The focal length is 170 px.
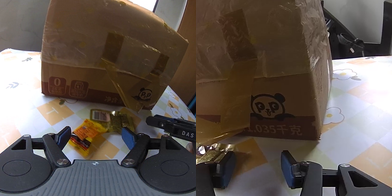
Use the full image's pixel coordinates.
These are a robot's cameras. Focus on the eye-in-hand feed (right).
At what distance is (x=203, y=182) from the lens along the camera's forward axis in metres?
0.065

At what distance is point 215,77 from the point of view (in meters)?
0.195

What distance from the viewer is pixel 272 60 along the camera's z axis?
16.9 cm

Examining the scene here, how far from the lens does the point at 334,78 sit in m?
0.359

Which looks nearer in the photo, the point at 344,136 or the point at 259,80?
the point at 259,80

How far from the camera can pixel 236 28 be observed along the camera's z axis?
0.157 meters

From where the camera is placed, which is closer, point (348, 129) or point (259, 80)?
point (259, 80)

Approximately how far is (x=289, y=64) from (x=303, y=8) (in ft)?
0.192

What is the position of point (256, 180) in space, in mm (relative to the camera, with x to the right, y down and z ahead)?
(-37, 87, 171)

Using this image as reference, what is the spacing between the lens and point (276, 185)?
162mm

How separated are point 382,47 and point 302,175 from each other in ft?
3.188

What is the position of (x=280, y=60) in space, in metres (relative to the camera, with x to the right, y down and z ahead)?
(-0.012, -0.036, 0.167)

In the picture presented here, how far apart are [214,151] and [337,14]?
143.1 cm

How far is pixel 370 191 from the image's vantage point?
0.065m

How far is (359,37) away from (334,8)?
1.041ft

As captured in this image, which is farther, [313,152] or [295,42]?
[313,152]

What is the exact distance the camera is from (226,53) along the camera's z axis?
17.3cm
